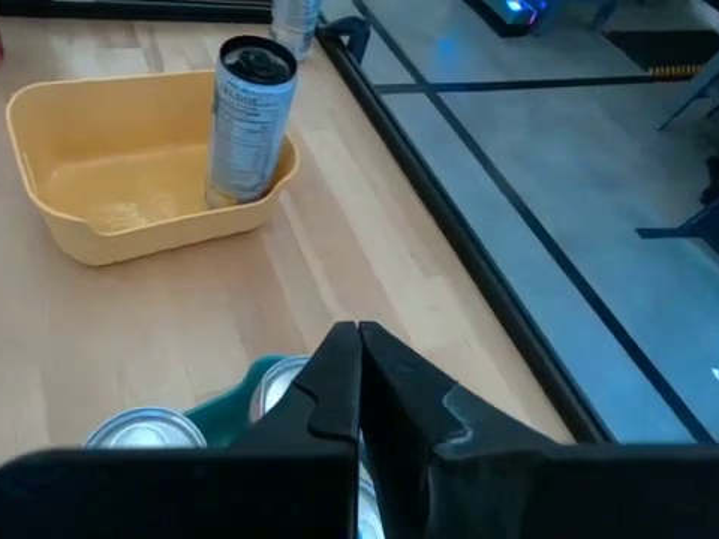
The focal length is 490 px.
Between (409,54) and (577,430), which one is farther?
(409,54)

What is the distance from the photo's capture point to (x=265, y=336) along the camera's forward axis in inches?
15.21

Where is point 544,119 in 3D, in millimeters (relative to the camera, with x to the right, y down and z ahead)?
(927, -762, 2543)

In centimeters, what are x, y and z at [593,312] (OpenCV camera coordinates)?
(83.1, 15.2, 181.6)

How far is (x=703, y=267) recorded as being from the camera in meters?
2.201

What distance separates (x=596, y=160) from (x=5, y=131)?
8.328 feet

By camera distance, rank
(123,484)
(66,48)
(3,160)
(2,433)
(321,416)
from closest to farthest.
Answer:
1. (123,484)
2. (321,416)
3. (2,433)
4. (3,160)
5. (66,48)

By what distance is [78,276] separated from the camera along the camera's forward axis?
0.360 m

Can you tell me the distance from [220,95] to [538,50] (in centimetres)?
316.6

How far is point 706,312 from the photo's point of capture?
2026 mm

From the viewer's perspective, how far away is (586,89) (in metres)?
2.887

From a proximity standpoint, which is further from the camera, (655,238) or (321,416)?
(655,238)

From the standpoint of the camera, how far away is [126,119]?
0.415 meters

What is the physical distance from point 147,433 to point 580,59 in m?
3.535

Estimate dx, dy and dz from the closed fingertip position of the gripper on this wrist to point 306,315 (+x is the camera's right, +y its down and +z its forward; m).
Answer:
(-0.046, 0.021, 0.301)

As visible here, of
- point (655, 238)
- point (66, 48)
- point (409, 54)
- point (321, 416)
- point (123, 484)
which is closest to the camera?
point (123, 484)

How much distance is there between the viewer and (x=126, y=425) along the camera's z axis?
193mm

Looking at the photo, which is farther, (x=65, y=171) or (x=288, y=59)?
(x=65, y=171)

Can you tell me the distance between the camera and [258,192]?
40.0 centimetres

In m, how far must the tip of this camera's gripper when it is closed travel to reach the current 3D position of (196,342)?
0.285

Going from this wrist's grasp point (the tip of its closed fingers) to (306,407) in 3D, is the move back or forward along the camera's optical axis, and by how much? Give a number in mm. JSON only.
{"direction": "back", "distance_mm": 42}

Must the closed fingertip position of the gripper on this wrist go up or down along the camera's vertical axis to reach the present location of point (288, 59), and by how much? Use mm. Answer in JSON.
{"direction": "up", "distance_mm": 167}

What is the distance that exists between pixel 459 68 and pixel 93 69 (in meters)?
2.387

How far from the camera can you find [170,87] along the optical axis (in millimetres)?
415

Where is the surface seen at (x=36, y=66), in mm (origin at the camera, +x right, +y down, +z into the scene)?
(-337, -212, 473)

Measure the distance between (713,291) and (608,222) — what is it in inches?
19.07

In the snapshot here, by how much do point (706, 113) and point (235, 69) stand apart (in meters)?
3.545
